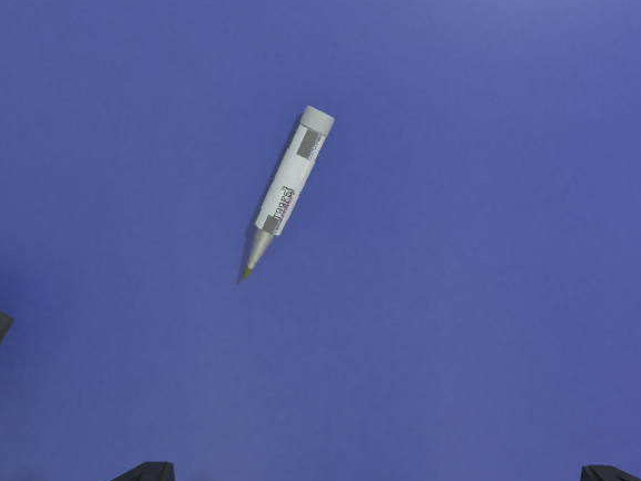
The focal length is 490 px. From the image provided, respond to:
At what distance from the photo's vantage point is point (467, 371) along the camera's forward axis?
328 mm

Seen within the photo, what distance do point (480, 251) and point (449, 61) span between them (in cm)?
11.3

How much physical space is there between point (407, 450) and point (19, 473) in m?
0.279

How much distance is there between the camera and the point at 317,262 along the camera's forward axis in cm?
30.4

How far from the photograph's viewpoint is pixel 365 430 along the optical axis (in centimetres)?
34.1

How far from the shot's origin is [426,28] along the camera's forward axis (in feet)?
0.874

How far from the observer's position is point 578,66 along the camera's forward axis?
27.3cm

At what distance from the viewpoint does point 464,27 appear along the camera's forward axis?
26.6 cm

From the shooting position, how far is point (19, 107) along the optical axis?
0.275m

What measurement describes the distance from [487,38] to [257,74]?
12.7cm

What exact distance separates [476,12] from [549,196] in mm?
113

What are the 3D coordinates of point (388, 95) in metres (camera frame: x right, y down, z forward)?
(0.038, -0.081, 0.276)

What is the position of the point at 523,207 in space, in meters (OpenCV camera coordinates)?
(0.123, -0.020, 0.296)

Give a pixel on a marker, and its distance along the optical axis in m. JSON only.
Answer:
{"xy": [288, 182], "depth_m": 0.272}

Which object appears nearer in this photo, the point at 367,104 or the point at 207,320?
the point at 367,104

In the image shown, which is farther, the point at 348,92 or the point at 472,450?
the point at 472,450

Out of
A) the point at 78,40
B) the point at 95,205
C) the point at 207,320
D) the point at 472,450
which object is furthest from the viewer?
the point at 472,450

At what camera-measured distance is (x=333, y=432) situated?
0.341 metres
